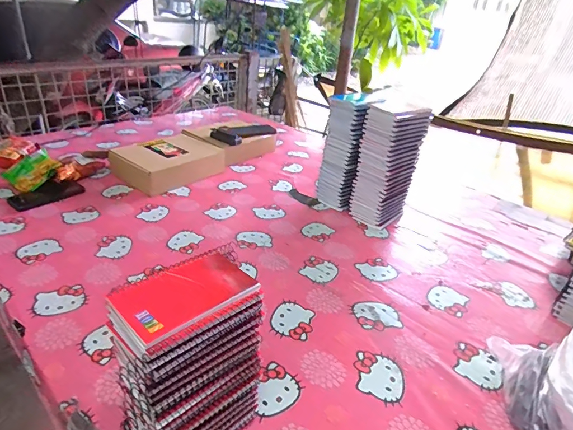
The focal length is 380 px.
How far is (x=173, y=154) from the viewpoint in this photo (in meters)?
1.080

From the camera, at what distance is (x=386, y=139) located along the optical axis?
0.851 meters

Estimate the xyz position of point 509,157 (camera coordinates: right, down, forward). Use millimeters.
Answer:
(947, -246, 1642)

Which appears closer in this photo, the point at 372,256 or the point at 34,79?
the point at 372,256

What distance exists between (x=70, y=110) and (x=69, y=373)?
4.278 feet

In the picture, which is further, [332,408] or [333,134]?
[333,134]

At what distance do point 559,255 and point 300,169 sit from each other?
2.402 feet

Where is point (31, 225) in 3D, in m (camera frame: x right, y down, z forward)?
(-0.570, 0.024, 0.825)

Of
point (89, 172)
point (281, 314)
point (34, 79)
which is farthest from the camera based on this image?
point (34, 79)

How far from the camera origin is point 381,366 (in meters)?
0.584

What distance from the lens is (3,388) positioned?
1383 mm

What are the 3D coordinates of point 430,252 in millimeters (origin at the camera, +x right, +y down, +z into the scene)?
(329, 85, 878)

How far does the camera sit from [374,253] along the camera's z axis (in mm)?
853

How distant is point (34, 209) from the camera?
87.8cm

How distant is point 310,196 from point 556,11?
1224 millimetres

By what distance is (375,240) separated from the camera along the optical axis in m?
0.903

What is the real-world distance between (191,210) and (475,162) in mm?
1310

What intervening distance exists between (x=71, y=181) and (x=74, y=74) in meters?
0.606

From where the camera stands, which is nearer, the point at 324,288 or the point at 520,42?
the point at 324,288

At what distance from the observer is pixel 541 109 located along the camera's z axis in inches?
61.88

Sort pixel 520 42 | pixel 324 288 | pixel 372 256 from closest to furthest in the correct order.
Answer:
pixel 324 288, pixel 372 256, pixel 520 42

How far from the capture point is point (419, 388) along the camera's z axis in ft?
1.822

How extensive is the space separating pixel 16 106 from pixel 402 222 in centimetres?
135.1
